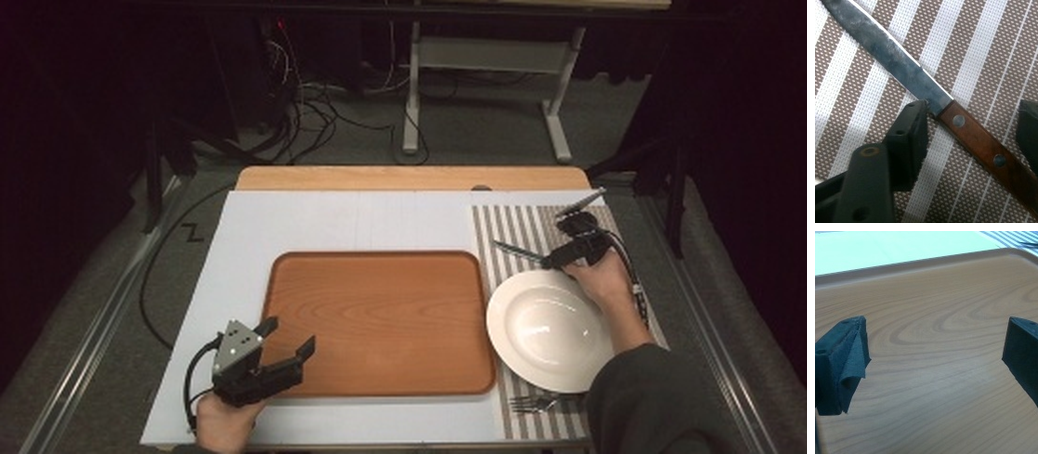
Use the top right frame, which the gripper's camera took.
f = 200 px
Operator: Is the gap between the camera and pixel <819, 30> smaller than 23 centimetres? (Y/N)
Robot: Y
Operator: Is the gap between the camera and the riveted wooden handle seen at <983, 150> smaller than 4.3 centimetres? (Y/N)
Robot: N
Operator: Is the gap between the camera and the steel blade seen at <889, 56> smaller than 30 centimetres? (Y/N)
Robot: Y
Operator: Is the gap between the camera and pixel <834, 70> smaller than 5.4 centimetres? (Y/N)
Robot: N
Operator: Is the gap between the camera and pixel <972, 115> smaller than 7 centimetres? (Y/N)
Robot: N
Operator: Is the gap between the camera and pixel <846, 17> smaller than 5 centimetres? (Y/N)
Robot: N
